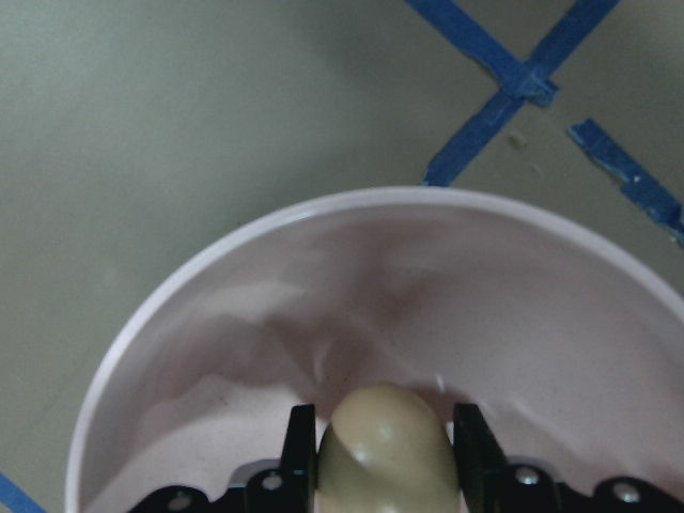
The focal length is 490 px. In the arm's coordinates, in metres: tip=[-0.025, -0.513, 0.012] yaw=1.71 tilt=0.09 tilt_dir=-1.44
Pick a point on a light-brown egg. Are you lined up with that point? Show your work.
Light-brown egg: at (387, 454)
Spot straight below the gripper: (383, 435)
Error right in the picture ≈ 0.001 m
Error up in the picture ≈ 0.008 m, after correcting for the viewing angle (in raw pixels, the point is below the landing spot)
Picture right, in the arm's axes = (cos(yaw), sin(yaw)) = (cos(1.71), sin(1.71)) = (-0.139, 0.990)
Picture up, in the arm's axes = (-sin(yaw), cos(yaw)) = (-0.990, -0.139)
Move = error right × picture right + error up × picture up = 0.001 × (-0.139, 0.990) + 0.008 × (-0.990, -0.139) = (-0.008, 0.000) m
New position = tip + move = (-0.025, -0.513) + (-0.008, 0.000) = (-0.033, -0.513) m
Distance to move = √((-0.008)² + 0.000²) = 0.008 m
Lined up (within 0.02 m)? 0.008 < 0.02, so yes
